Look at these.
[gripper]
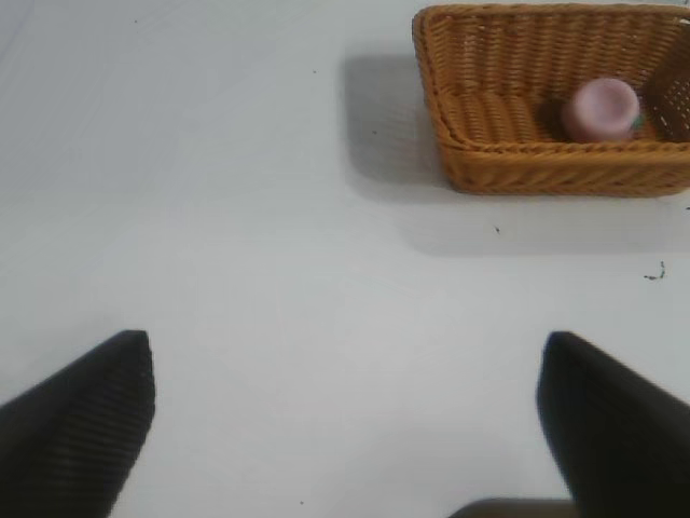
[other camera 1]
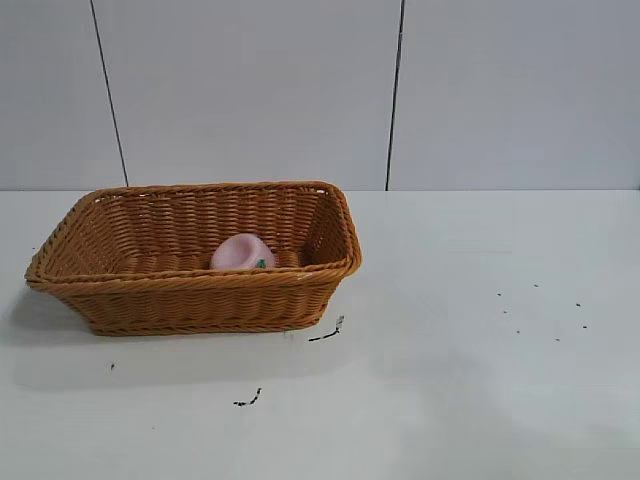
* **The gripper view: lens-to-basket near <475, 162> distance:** 15.0 inches.
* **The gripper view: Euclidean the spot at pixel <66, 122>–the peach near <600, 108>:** 16.9 inches.
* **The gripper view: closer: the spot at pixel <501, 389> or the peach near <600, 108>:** The spot at pixel <501, 389>.
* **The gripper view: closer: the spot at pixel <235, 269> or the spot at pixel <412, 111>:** The spot at pixel <235, 269>.
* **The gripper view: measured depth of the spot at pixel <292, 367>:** 13.7 inches.
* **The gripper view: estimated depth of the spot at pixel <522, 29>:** 18.4 inches.
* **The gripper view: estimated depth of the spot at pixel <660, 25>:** 18.6 inches.
